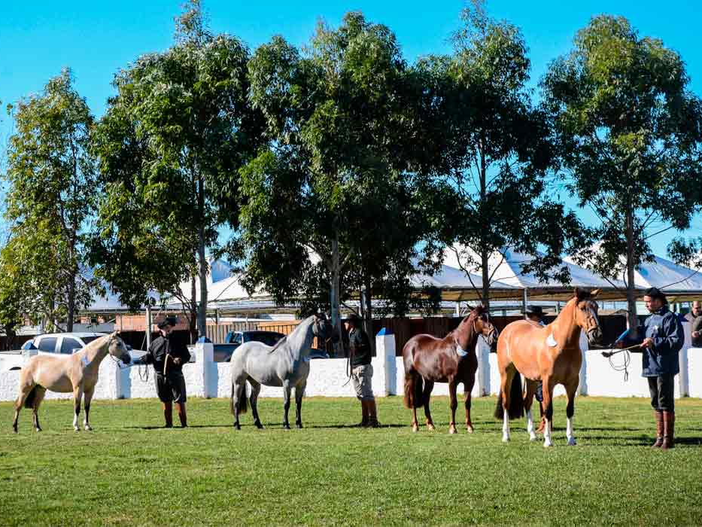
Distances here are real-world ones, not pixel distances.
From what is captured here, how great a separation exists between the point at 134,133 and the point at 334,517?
25774 mm

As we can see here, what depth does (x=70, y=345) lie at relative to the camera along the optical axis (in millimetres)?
29686

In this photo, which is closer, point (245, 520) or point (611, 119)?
point (245, 520)

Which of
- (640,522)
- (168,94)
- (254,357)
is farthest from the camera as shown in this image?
(168,94)

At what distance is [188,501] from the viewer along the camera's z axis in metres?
8.85

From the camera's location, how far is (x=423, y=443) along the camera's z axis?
42.0 feet

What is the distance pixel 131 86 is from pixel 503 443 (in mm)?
22459

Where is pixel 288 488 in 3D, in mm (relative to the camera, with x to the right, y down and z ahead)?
(-619, 2232, 9364)

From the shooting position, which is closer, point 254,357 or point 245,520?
point 245,520

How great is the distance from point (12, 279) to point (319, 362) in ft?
52.2

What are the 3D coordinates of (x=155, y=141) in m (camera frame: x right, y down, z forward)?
(-6.18, -3.87, 29.80)

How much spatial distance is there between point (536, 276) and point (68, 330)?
708 inches

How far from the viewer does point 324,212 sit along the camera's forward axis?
95.8 feet

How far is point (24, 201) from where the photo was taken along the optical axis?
35321 mm

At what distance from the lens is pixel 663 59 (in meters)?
32.5

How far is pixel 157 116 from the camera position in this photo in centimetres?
2954

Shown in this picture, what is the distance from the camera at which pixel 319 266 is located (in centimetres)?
3270

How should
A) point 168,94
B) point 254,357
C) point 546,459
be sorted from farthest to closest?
point 168,94, point 254,357, point 546,459

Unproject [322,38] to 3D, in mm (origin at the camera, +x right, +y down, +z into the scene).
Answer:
(-926, -7292, 30612)

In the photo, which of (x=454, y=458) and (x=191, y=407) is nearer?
(x=454, y=458)

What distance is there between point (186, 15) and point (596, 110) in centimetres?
1435

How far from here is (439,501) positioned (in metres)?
8.47

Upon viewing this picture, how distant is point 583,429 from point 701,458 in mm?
3954
